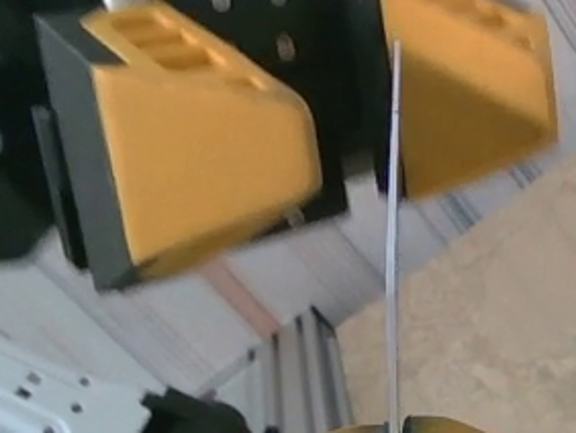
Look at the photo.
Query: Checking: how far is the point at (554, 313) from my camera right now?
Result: 0.552 m
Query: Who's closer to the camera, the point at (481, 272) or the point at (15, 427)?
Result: the point at (15, 427)
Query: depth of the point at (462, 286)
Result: 0.660 m
